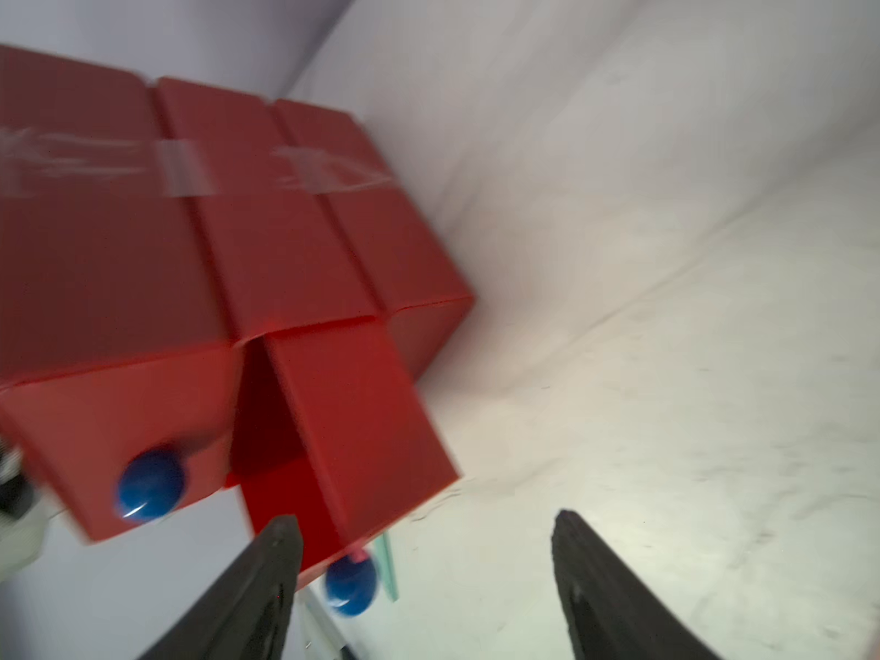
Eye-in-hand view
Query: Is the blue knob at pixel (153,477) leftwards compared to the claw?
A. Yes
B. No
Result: A. Yes
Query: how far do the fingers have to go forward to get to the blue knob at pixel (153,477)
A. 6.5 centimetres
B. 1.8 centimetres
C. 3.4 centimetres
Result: A. 6.5 centimetres
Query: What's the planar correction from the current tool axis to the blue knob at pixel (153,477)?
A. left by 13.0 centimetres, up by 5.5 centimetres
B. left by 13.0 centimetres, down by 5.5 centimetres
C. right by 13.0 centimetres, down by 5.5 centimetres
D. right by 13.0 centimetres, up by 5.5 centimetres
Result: B. left by 13.0 centimetres, down by 5.5 centimetres
